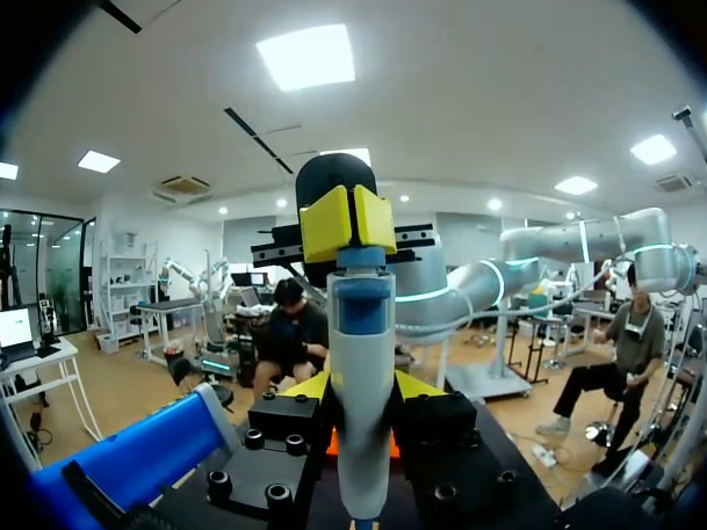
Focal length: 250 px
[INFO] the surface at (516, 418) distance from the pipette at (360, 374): 2.19 m.
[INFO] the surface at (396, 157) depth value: 2.98 m.
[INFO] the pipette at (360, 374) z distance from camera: 0.09 m.
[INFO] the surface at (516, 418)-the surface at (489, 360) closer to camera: The surface at (516, 418).
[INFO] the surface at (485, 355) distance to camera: 2.97 m.
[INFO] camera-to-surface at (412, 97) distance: 1.74 m.
